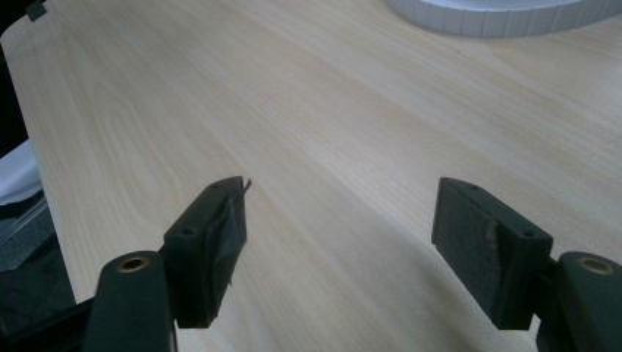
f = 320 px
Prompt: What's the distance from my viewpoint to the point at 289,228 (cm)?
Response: I'd estimate 14.9 centimeters.

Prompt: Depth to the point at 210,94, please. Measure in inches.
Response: About 8.2 inches.

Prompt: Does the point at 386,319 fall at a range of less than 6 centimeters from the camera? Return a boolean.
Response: False

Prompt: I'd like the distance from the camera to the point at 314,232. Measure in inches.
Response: Roughly 5.7 inches from the viewpoint.

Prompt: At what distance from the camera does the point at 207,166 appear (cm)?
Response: It's roughly 18.2 centimeters from the lens.

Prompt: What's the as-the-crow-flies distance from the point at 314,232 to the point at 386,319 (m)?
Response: 0.046 meters or so.

